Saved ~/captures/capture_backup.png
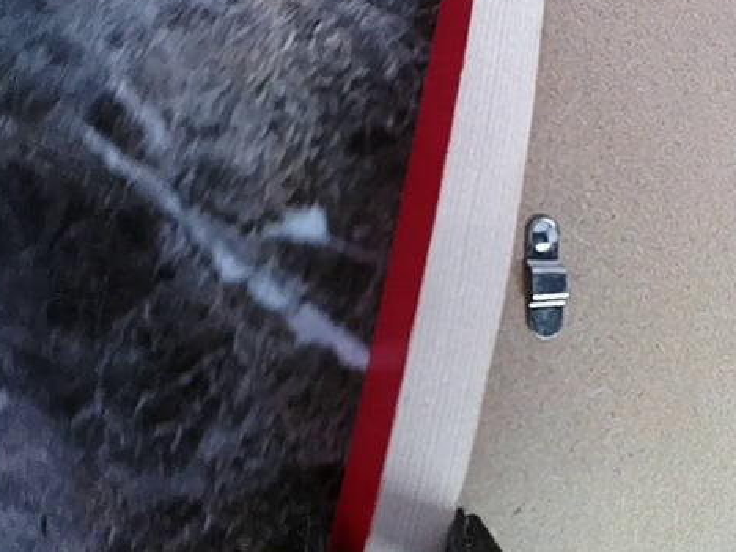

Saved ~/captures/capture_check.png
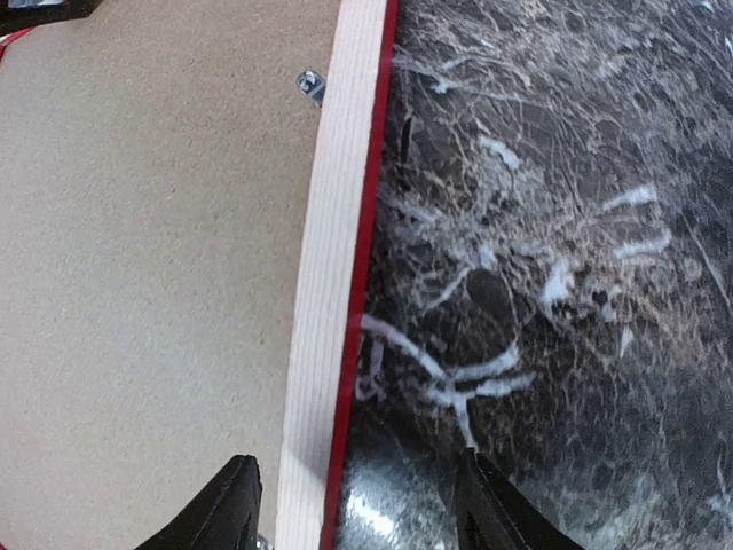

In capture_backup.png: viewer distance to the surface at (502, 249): 8.9 cm.
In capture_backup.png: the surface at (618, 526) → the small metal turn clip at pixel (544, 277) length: 6.6 cm.
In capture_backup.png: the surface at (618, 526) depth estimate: 11.2 cm.
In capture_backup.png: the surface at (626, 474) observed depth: 11.3 cm.
